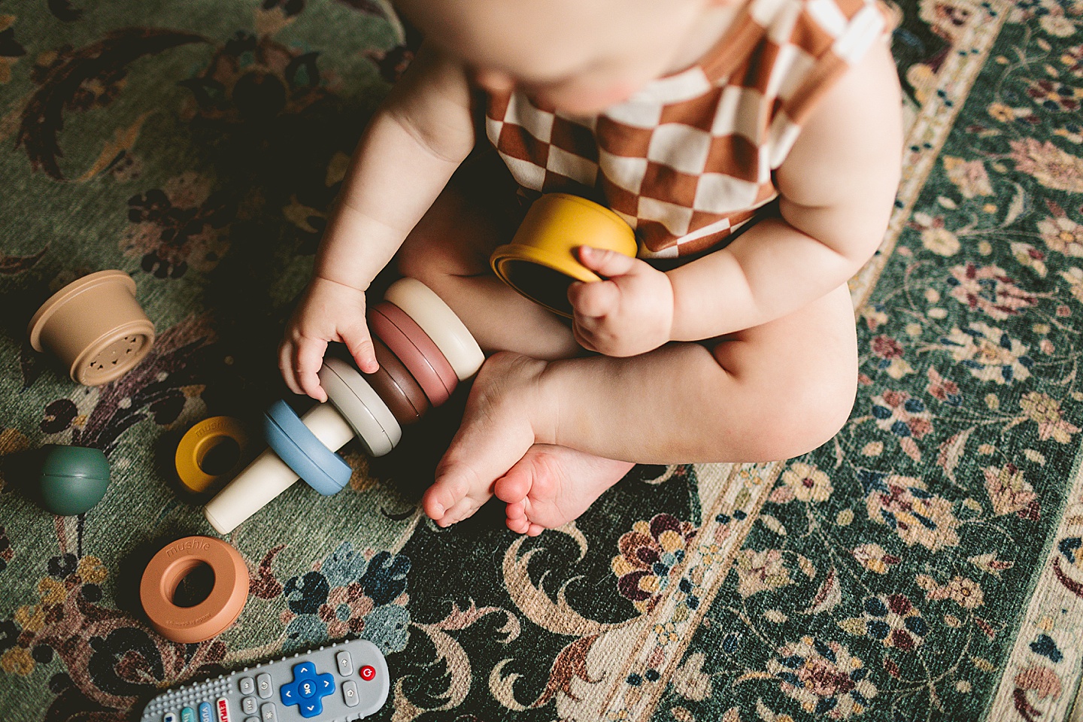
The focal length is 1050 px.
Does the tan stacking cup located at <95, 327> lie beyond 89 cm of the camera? nope
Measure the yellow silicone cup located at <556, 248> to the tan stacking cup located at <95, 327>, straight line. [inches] 10.9
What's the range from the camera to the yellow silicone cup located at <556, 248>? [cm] 52.7
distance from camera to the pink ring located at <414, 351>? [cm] 59.1
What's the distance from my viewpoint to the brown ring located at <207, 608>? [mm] 574
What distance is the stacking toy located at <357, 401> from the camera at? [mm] 585
